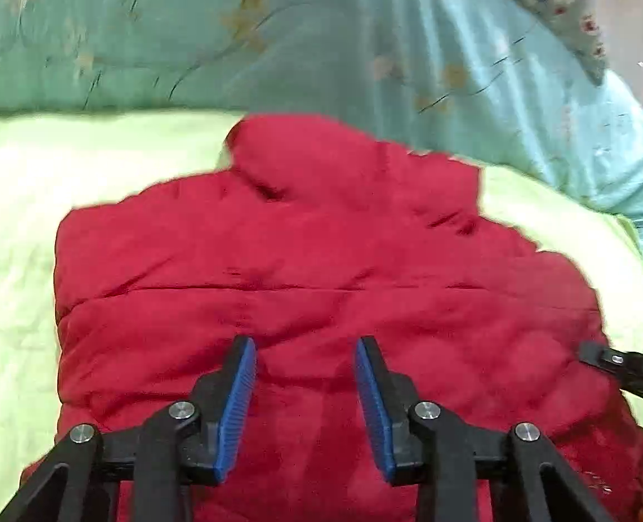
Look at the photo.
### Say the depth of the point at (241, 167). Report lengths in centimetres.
The point at (241, 167) lies at roughly 26.1 cm from the camera.

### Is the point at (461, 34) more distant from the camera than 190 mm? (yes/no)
Yes.

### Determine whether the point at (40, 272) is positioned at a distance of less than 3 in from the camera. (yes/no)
No.

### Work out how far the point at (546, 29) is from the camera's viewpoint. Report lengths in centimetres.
From where the picture was taken, the point at (546, 29) is about 37.0 cm away.

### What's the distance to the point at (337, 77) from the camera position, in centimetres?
In camera coordinates, the point at (337, 77) has a depth of 33.7 cm.

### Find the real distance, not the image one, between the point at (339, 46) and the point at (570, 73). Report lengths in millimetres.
In the real scene, the point at (339, 46) and the point at (570, 73) are separated by 446 mm, point to point.

